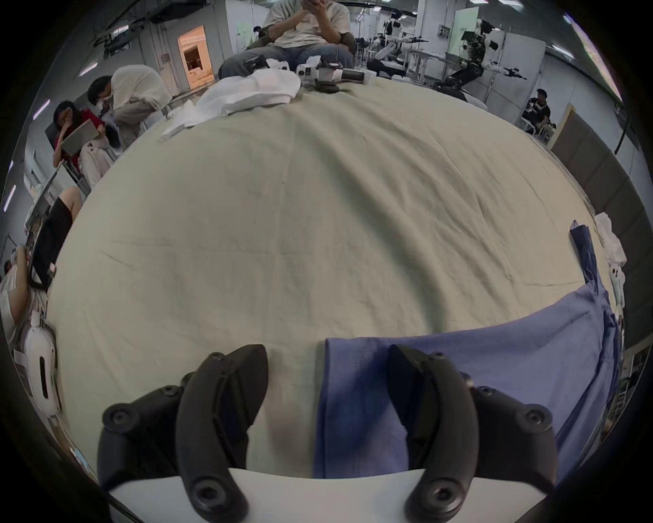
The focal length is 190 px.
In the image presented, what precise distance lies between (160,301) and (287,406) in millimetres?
126

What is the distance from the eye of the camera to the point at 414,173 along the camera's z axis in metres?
0.175

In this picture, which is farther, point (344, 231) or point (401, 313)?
point (344, 231)

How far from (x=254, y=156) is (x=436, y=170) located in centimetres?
20.8

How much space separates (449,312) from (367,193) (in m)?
0.116

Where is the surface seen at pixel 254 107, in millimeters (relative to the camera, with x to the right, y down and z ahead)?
(-143, -307, 285)

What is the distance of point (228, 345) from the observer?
10.4cm

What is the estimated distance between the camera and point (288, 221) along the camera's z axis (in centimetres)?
14.6

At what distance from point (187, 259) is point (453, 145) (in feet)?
1.204

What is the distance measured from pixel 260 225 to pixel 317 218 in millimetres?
46

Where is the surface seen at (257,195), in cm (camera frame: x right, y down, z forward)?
(-6.2, -5.9, 16.0)

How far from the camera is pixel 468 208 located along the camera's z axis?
156 millimetres

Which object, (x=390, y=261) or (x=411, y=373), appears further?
(x=390, y=261)

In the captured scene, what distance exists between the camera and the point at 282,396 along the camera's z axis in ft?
0.299

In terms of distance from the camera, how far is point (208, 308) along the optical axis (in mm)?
114

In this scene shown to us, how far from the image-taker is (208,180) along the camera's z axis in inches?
6.98

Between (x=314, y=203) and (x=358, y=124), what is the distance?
17.8cm

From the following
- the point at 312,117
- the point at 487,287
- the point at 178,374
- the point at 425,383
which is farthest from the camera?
the point at 312,117

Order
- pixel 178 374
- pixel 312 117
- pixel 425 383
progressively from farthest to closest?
pixel 312 117, pixel 178 374, pixel 425 383

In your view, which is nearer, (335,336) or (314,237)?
(335,336)

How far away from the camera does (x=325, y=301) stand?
0.117 meters

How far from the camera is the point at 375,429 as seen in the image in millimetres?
84

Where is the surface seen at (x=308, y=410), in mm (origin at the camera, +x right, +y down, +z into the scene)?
(-10, 83, 88)
